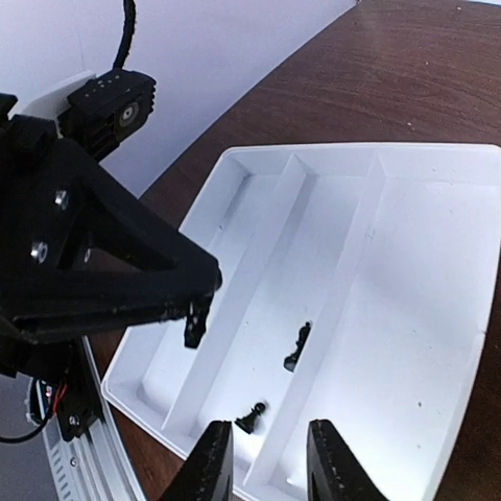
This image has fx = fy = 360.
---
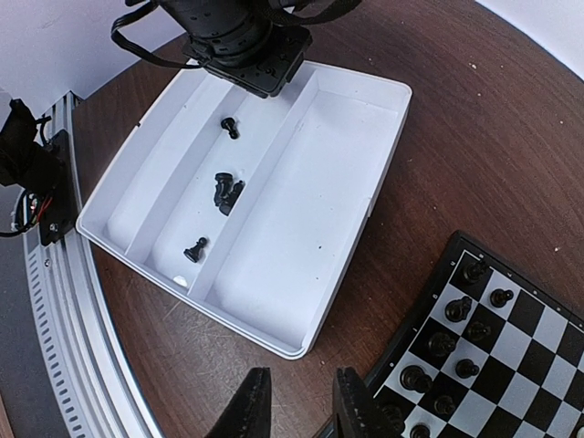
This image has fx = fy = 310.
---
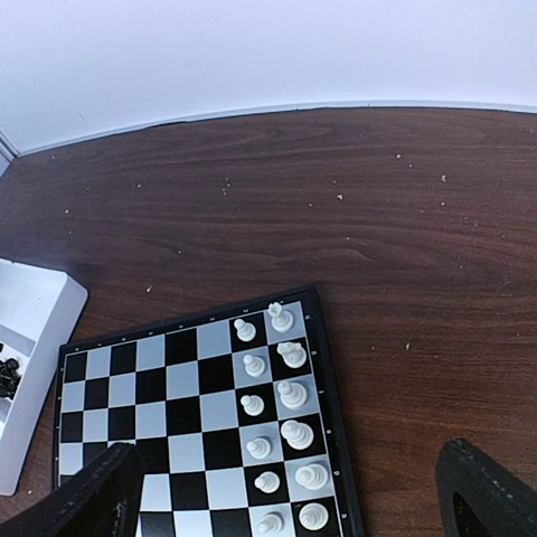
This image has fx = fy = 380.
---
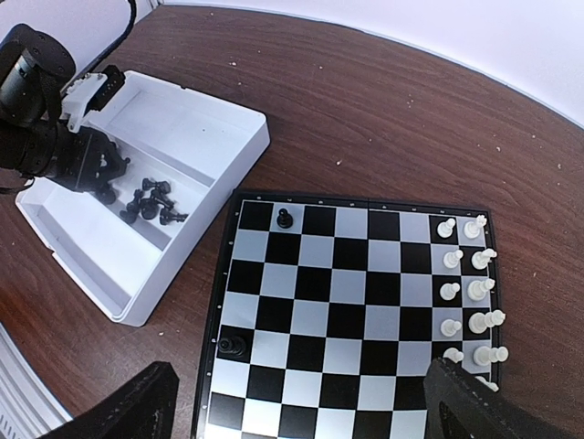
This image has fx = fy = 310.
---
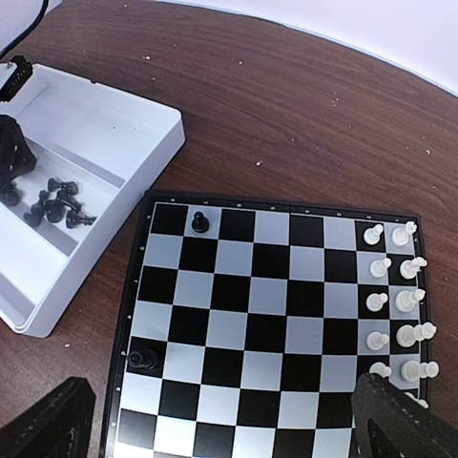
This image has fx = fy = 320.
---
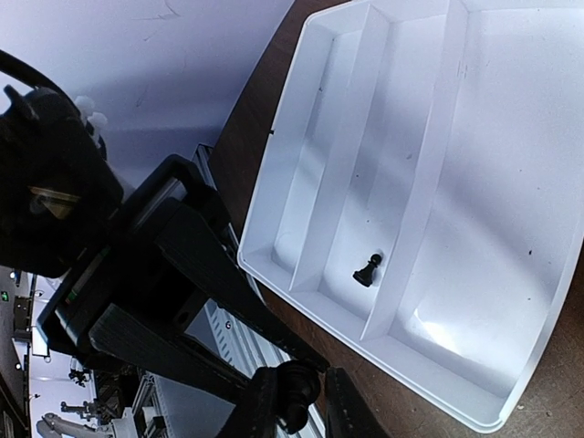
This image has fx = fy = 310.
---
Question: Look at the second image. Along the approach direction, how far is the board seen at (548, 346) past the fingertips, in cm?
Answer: Roughly 6.4 centimeters ahead of the tips.

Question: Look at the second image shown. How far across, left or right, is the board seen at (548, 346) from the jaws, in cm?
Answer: Best guess: 21.3 centimeters right.

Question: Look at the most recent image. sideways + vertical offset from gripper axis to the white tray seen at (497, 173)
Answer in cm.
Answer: Shift 12.2 centimeters right and 4.6 centimeters up.

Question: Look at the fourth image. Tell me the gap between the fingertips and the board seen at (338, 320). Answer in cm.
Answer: That's about 17.5 centimeters.

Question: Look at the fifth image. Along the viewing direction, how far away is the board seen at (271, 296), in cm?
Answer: That's 26.6 centimeters.

